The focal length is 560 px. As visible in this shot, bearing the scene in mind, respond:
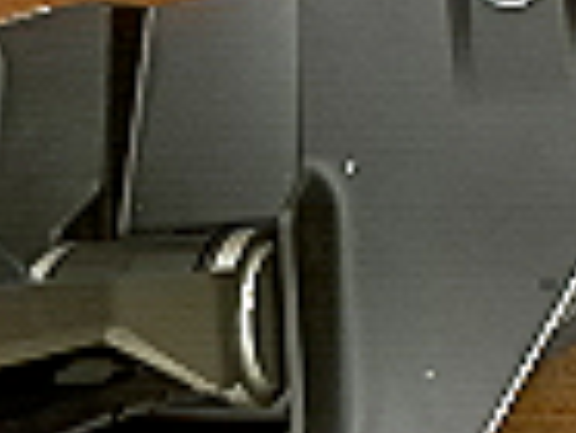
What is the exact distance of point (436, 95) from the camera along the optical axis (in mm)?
417

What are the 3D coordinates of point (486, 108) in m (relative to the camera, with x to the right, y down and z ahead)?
(0.146, -0.081, 0.400)

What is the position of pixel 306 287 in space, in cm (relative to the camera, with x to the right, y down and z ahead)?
(1.4, 5.1, 39.8)

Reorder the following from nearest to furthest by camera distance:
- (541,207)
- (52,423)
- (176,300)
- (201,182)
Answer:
(52,423) < (176,300) < (541,207) < (201,182)

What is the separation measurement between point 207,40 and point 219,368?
1.118ft

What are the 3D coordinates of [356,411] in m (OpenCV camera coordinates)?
(0.048, 0.139, 0.390)

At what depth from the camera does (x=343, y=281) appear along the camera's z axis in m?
0.409

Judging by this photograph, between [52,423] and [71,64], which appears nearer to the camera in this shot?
[52,423]

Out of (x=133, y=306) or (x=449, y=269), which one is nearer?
(x=133, y=306)

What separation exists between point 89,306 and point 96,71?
1.108ft

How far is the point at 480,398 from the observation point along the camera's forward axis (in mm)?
364

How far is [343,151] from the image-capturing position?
1.426 ft

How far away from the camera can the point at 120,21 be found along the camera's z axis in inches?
22.65

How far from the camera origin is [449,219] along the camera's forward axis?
39.4cm

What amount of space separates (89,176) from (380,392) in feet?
1.082

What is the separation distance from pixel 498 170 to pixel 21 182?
1.443 ft

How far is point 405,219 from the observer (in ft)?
1.329

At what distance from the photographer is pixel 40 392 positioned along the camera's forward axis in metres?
0.300

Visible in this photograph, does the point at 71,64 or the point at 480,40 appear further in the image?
the point at 71,64

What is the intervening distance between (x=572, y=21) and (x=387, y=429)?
32.3 cm

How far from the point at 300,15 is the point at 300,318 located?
0.828 ft

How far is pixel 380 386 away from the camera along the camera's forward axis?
0.387 m

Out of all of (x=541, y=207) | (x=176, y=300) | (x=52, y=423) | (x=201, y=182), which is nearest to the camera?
(x=52, y=423)
